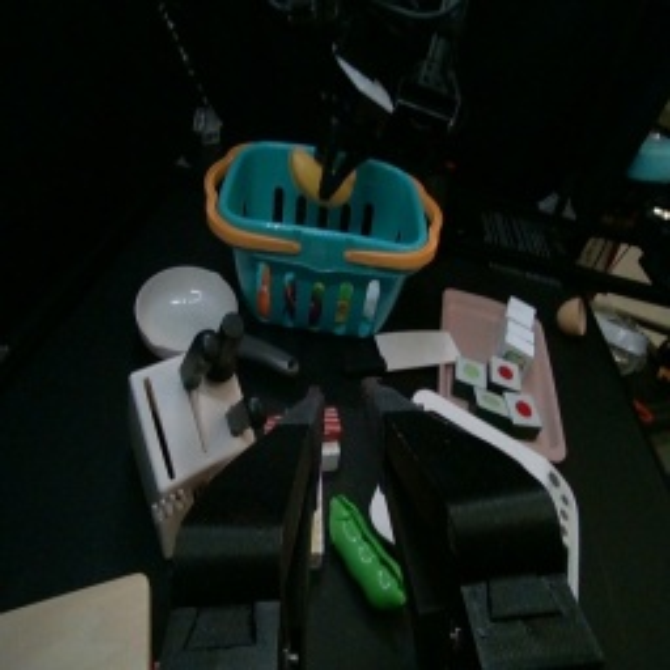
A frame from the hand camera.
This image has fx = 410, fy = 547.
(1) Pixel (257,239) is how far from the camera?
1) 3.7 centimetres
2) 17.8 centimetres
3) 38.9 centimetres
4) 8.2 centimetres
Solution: 3)
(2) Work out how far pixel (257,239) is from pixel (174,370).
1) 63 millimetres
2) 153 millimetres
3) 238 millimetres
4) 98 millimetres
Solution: 2)
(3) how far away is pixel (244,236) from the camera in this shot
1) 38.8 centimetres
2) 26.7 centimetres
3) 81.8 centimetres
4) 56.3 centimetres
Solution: 1)
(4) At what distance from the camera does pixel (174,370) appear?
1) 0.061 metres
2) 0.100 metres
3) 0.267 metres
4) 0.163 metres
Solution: 3)
